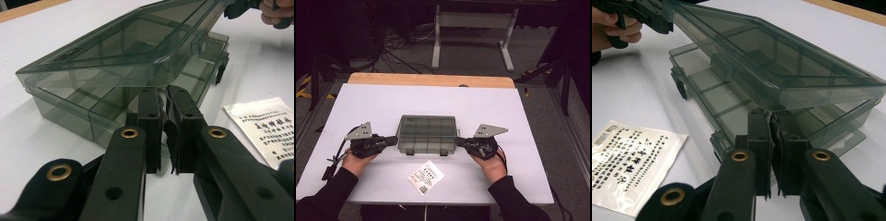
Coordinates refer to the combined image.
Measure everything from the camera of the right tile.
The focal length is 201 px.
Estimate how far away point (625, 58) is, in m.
0.326
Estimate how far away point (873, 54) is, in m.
0.279
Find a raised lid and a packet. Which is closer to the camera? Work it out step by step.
Raised lid: at (776, 59), depth ≈ 26.7 cm
Packet: at (620, 163), depth ≈ 17.8 cm
Compare the depths: 17.8 < 26.7
Closer: packet
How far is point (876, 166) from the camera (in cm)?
16.3
